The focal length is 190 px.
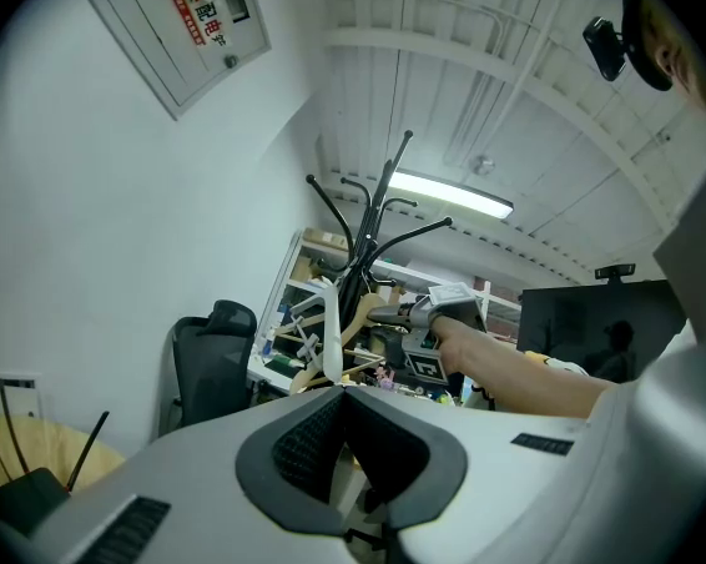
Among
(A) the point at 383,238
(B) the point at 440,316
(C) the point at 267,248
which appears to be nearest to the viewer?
(B) the point at 440,316

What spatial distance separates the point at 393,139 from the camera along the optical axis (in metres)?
1.577

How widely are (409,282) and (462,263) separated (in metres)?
1.134

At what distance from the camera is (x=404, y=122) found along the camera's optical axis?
1377 millimetres

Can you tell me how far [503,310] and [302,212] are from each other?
2520 mm

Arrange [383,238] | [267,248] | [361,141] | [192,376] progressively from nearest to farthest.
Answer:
[192,376], [267,248], [361,141], [383,238]

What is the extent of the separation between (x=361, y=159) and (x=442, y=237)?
1525mm

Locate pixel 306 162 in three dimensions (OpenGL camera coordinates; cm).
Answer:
(-45.4, 117.6, -166.1)

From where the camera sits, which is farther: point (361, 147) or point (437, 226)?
point (361, 147)

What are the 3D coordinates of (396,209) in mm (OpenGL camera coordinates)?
(618, 1051, -2594)

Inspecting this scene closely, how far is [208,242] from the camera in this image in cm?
70.0

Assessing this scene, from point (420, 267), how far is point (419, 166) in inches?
65.00

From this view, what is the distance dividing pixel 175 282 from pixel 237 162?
21.97 inches

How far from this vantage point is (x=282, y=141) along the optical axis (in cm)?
117.9

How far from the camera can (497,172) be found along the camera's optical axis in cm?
145.9

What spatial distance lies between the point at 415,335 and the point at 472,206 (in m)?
1.731

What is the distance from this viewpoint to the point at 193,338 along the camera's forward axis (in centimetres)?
62.8

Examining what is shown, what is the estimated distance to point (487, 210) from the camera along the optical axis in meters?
1.442

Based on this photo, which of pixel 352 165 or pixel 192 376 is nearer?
pixel 192 376

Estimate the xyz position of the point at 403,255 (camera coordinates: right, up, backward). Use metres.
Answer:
(0.798, 0.428, -2.926)

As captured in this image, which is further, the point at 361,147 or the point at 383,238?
the point at 383,238

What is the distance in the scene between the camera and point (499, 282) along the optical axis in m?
2.623

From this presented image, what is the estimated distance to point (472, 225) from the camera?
2.217m
